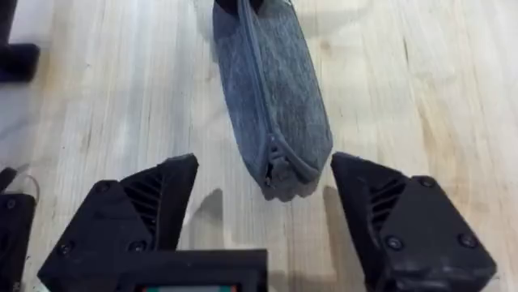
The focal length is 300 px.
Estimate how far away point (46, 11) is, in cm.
35.3
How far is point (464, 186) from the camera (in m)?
0.27
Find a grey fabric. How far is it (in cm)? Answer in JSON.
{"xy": [267, 70], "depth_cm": 22.9}
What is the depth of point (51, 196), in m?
0.29
